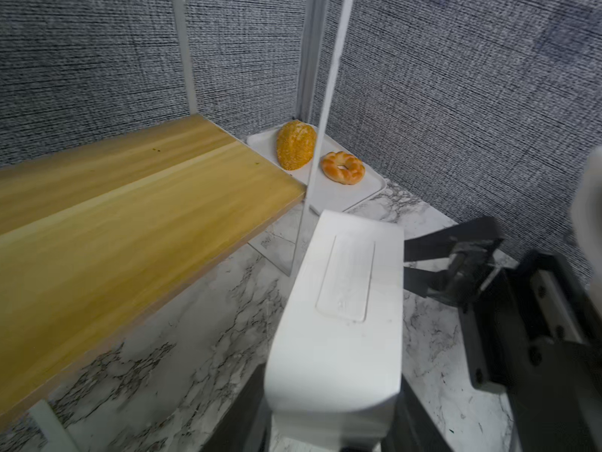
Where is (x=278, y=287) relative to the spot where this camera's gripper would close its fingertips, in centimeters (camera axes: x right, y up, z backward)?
(-3.9, -3.5, -28.7)

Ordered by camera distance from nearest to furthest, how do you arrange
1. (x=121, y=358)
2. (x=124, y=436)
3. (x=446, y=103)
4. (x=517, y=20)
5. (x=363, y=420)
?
(x=363, y=420) < (x=124, y=436) < (x=121, y=358) < (x=517, y=20) < (x=446, y=103)

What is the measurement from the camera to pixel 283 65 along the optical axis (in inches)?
26.41

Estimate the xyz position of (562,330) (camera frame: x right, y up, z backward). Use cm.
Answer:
(10.5, -3.9, -9.2)

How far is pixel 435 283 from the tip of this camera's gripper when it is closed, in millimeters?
112

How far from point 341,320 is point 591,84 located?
0.60m

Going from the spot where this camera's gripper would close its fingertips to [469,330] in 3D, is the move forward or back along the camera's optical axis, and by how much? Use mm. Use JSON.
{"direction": "forward", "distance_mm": 47}

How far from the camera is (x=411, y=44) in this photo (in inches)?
20.60

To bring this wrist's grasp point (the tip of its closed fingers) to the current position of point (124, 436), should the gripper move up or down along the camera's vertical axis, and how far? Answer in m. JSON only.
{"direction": "down", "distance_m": 0.138}

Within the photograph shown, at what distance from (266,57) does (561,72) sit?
1.916 feet

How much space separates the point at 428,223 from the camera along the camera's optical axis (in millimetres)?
535

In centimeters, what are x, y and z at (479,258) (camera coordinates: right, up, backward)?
(10.6, -1.8, -14.1)

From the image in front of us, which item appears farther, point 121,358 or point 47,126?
point 47,126

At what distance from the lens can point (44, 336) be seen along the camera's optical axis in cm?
16.3

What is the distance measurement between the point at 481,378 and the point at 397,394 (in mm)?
91

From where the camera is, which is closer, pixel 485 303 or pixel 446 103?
pixel 485 303

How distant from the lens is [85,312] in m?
0.17

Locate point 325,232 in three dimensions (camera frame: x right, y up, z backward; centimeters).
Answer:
(1.1, -0.3, -10.2)

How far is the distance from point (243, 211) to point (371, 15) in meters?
0.56

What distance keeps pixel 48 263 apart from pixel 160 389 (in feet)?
0.56

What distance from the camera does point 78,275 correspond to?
189 millimetres

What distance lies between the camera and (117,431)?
0.843 feet

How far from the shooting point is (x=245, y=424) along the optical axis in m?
0.07

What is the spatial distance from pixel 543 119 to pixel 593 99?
2.56 inches

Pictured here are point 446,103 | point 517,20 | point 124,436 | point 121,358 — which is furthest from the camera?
point 446,103

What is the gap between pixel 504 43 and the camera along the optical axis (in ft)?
1.39

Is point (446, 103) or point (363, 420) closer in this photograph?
point (363, 420)
